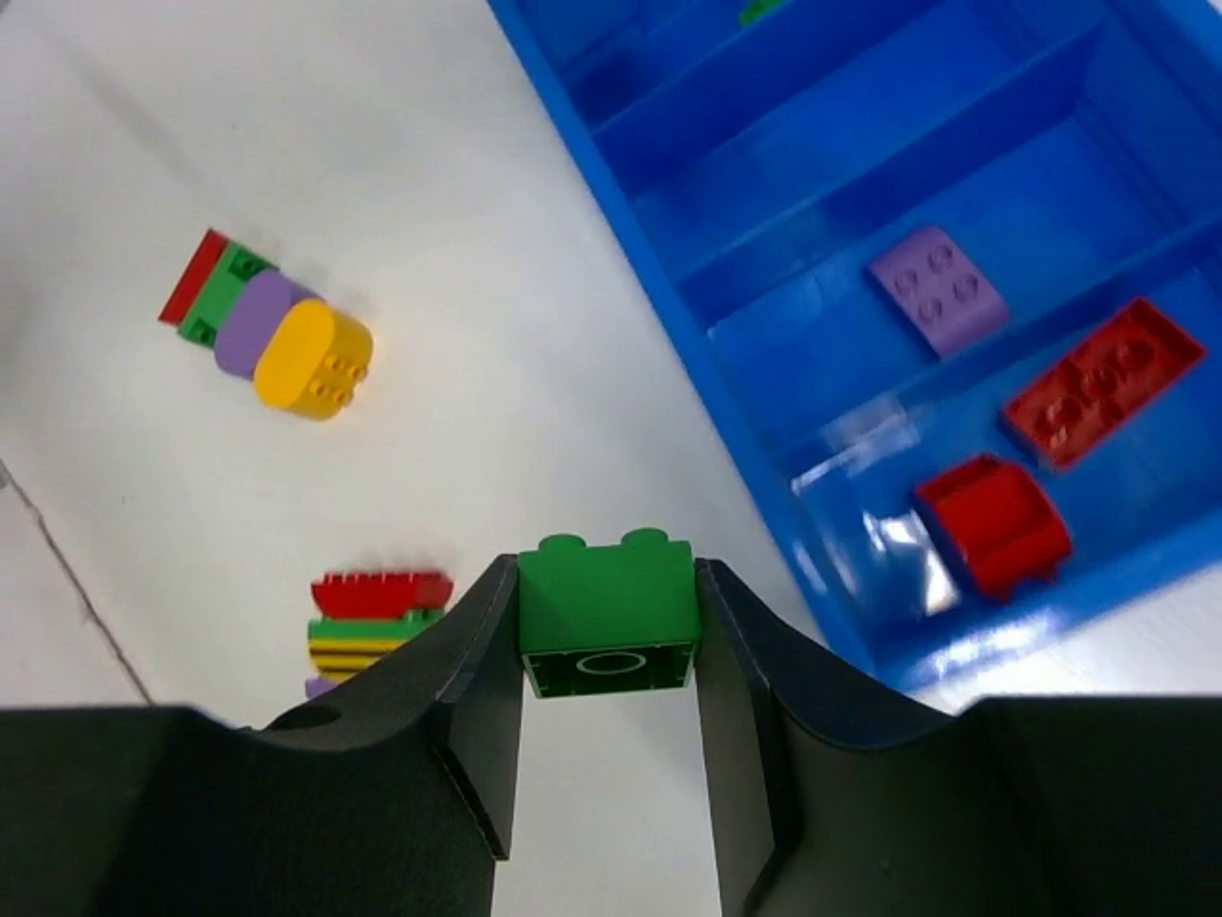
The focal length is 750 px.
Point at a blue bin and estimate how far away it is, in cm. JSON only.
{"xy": [760, 151], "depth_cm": 35.8}
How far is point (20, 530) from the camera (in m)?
0.49
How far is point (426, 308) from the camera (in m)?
0.41
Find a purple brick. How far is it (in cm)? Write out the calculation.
Location: (951, 304)
Opposite edges: (910, 317), (973, 265)
Span in pixels = √((973 − 910)² + (317 − 265)²) = 82 px
Physical span ≈ 3.1 cm
Depth = focal length × physical span ÷ span in pixels = 750 × 3.1 ÷ 82 = 28.4 cm
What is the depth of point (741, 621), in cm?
10.7
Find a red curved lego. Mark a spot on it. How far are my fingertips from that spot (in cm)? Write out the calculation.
Where the fingertips would meet: at (610, 577), depth ≈ 14.9 cm
Red curved lego: at (346, 597), depth ≈ 36.2 cm
Forward = object depth − fingertip depth = 36.2 − 14.9 = 21.3 cm
Right of the fingertips ≈ -13.2 cm
Down from the fingertips ≈ 4.1 cm
Total distance = √(forward² + right² + down²) = √(21.3² + (-13.2)² + 4.1²) = 25.4 cm
